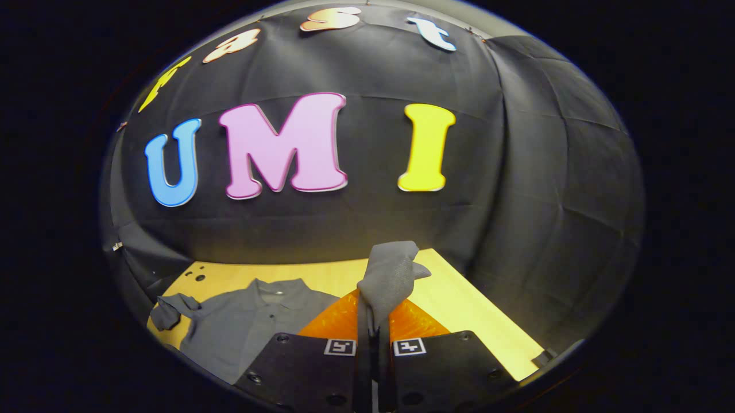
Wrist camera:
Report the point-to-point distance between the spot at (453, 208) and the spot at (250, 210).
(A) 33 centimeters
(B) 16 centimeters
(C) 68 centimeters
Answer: C
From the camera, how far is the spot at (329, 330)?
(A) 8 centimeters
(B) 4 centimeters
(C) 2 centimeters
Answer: A
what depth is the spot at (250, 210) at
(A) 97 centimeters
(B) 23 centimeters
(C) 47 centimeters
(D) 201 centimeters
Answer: C
